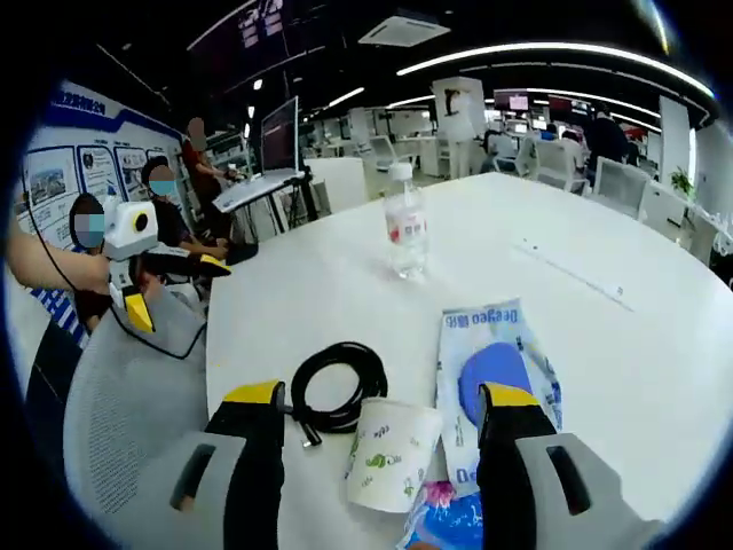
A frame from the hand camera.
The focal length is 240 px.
[request] how far away is the packet at (493, 360) from the camera in this shot
Give it in inches.
[reply] 8.7 inches.
[request] Compared with the bottle at (404, 234), is the cup at (389, 458) farther from the camera?
[reply] Nope.
[request] Along the viewing direction, how far away is the spot at pixel (346, 277)? Give it in inches.
[reply] 16.2 inches.
[request] Could you tell me how far apart the bottle at (404, 234) and the cup at (389, 458) really are? Give it in inches.
[reply] 10.9 inches.
[request] Let me know the depth of the spot at pixel (406, 238). Give it in inches.
[reply] 13.3 inches.
[request] I'm trying to tell which is farther from the camera, the spot at pixel (505, 141) or the thin strip at (573, 274).
[reply] The spot at pixel (505, 141).
[request] What's the depth to the spot at pixel (444, 279)? Give it in inches.
[reply] 14.5 inches.
[request] the depth at the spot at pixel (376, 266)? Give it in inches.
[reply] 16.8 inches.
